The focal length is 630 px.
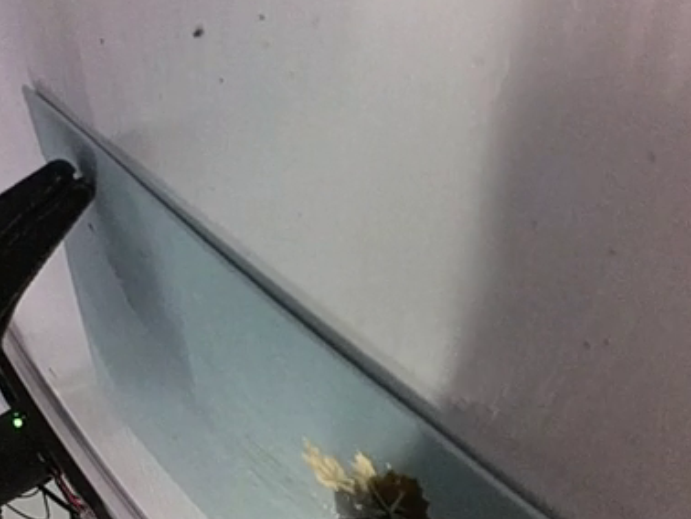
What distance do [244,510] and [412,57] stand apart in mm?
129

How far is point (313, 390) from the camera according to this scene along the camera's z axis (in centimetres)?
8.4

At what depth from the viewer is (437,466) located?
7.0cm

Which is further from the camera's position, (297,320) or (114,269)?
(114,269)

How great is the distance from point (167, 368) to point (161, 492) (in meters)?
0.12

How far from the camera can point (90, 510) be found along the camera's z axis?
40.5 cm

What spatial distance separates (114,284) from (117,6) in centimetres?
7.4

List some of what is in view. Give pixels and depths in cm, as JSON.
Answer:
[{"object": "envelope", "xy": [218, 375], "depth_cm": 11.0}]

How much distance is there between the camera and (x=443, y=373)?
6.3cm

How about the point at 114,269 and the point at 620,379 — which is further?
the point at 114,269

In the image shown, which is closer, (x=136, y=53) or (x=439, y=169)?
(x=439, y=169)

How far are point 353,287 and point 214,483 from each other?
107mm

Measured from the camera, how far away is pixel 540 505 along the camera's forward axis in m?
0.06

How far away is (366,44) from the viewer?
0.05 m

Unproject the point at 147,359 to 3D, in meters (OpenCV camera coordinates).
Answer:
(-0.047, 0.024, 0.145)

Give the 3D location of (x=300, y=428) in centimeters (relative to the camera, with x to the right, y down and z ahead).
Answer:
(-0.7, 2.6, 9.3)

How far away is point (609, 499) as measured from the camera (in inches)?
2.08

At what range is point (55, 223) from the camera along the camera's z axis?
0.354ft
